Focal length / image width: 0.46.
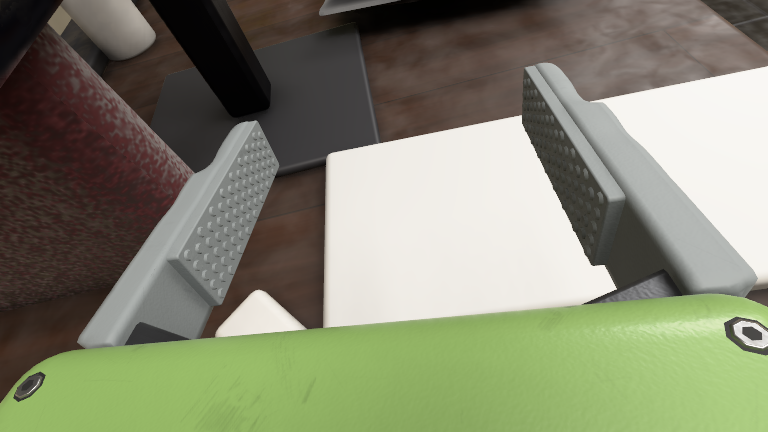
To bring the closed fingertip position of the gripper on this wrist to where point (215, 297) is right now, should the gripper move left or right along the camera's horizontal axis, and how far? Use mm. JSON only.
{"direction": "left", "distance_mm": 49}

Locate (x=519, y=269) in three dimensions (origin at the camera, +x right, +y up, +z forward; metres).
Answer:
(0.093, -0.037, 0.253)

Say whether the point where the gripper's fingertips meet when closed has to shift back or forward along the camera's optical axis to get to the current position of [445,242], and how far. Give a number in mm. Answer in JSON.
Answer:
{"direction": "forward", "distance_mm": 134}

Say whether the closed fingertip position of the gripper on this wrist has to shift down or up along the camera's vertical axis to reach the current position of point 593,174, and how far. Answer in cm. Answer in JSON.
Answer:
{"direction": "down", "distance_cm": 2.8}

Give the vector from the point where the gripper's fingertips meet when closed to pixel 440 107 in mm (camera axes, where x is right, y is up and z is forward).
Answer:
(58, 78, 247)

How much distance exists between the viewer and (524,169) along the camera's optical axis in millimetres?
297

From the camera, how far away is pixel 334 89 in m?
0.421

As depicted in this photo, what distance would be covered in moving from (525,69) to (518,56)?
32.8 cm

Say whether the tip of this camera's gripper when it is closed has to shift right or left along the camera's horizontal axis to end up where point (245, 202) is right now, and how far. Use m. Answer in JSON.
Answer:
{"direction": "left", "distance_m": 0.049}

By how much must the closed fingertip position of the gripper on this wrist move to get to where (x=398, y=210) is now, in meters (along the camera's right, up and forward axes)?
(0.010, -0.032, 0.158)

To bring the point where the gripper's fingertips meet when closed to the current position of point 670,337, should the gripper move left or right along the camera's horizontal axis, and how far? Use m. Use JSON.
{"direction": "right", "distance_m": 0.030}

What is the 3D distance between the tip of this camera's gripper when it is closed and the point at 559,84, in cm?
6.0

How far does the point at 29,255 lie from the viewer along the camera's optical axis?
29.0 centimetres

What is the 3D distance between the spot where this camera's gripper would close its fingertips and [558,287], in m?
0.172

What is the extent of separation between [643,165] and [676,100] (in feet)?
1.001

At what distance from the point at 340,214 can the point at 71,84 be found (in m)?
0.189

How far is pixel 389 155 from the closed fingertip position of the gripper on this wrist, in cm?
19.3

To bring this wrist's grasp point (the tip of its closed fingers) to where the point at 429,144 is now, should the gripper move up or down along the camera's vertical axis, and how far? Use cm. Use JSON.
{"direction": "up", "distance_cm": 2.8}

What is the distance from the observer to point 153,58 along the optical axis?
1.881ft

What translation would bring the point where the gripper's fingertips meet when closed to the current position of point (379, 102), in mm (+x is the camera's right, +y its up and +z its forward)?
(-7, 90, 271)
